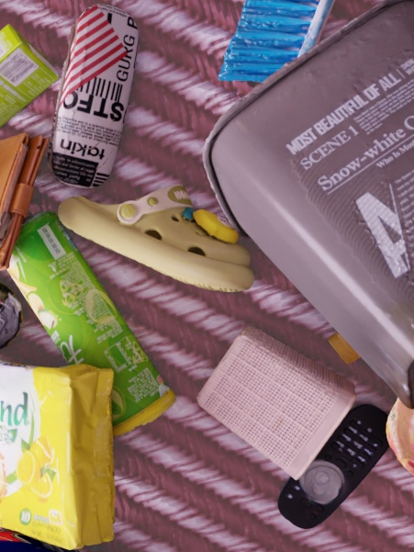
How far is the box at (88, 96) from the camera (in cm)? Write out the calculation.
Edges: (113, 6), (74, 186)
True span across the line of sight ≈ 17.2 cm
Span in pixels = √((113 - 74)² + (186 - 6)²) = 184 px
Focal length ≈ 840 px
Distance from the camera = focal length × true span / span in pixels = 840 × 17.2 / 184 = 78.5 cm
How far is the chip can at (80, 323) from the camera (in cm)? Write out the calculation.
Edges: (23, 225), (152, 422)
True span across the line of sight ≈ 22.1 cm
Span in pixels = √((152 - 23)² + (422 - 225)²) = 235 px
Distance from the camera = focal length × true span / span in pixels = 840 × 22.1 / 235 = 79.0 cm
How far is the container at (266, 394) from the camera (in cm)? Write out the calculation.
Edges: (222, 358), (330, 437)
True span across the line of sight ≈ 12.1 cm
Span in pixels = √((330 - 222)² + (437 - 358)²) = 134 px
Distance from the camera = focal length × true span / span in pixels = 840 × 12.1 / 134 = 75.9 cm
